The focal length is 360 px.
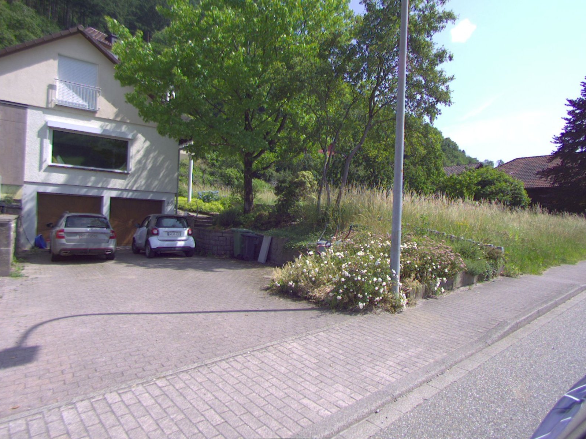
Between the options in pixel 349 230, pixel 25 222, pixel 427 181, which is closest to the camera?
pixel 349 230

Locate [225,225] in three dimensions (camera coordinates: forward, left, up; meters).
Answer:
(14.61, 2.75, -0.24)

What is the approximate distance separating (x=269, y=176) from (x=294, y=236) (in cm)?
5243

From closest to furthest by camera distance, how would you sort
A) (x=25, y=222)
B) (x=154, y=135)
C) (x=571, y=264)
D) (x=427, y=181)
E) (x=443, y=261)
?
(x=443, y=261) < (x=571, y=264) < (x=25, y=222) < (x=154, y=135) < (x=427, y=181)

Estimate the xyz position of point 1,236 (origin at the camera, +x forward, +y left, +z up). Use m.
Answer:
(7.80, 6.39, -0.37)

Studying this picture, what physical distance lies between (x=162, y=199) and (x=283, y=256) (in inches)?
321

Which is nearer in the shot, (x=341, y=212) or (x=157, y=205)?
(x=341, y=212)

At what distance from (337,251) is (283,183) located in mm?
8118

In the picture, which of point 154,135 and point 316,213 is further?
point 154,135

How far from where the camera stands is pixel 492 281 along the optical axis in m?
7.60

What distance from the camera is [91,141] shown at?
18914 millimetres

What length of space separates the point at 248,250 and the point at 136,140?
7917 millimetres

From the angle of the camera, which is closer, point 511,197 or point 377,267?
point 377,267

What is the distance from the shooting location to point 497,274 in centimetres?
827

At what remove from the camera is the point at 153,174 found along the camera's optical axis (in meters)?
16.5

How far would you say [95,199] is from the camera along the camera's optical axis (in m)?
15.5

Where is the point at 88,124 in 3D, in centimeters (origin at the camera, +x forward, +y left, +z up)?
(1493, 856, 381)

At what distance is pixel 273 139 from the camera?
595 inches

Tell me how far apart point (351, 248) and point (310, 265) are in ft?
3.07

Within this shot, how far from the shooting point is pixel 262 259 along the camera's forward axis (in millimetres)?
12215

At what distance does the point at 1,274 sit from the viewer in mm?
7800

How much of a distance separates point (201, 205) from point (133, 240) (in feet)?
23.7

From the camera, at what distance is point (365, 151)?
14240 mm
